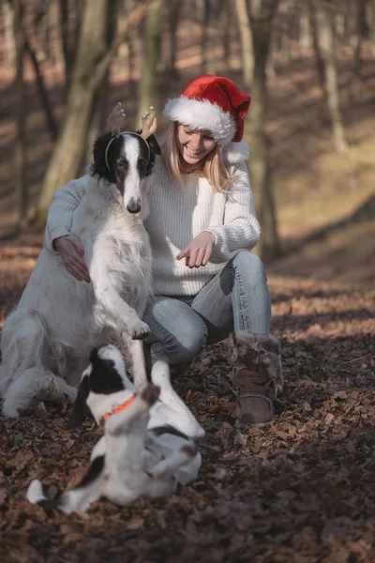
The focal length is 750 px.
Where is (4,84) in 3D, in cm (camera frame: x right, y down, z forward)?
(-926, -992, 3800)

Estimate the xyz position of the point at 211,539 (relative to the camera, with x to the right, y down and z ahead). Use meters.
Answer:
(0.10, 1.06, 3.09)

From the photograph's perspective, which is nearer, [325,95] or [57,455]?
[57,455]

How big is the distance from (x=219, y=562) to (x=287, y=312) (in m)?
6.01

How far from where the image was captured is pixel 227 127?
4723 mm

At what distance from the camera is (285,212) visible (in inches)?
939

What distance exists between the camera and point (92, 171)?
4609 mm

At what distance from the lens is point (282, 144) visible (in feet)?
98.1

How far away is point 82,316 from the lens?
4664 mm

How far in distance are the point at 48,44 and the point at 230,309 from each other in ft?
115

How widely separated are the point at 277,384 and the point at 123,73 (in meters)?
38.8

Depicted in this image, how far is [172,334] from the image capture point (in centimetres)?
470

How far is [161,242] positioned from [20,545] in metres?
2.37

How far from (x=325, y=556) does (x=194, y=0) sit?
4732cm

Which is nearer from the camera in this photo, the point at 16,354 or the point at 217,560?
the point at 217,560

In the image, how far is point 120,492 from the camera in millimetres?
3262

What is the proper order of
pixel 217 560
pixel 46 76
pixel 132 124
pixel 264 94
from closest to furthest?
pixel 217 560, pixel 264 94, pixel 132 124, pixel 46 76

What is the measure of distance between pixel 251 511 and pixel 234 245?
1.88 meters

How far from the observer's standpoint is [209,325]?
4910 millimetres

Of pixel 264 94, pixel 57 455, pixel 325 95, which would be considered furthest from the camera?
pixel 325 95

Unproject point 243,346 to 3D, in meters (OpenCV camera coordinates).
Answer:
(0.33, 0.39, 4.50)

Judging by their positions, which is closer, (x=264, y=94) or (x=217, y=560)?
(x=217, y=560)

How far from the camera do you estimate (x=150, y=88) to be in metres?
13.6
